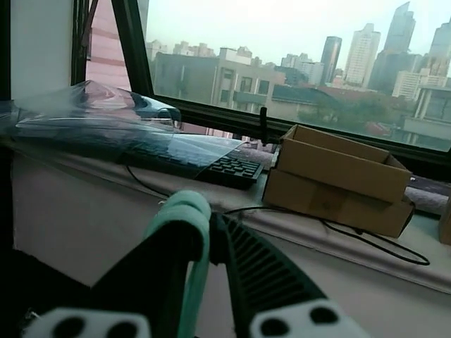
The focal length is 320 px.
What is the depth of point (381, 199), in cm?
36.3
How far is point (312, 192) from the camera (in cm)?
37.7
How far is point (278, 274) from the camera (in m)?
0.096
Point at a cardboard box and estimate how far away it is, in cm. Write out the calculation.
Location: (320, 156)
Endpoints: (282, 145), (408, 182)
Size in the image = √((408 − 282)² + (182 − 145)²) = 131 px
Physical size ≈ 14.1 cm
Depth = focal length × physical size / size in the image = 320 × 14.1 / 131 = 34.4 cm
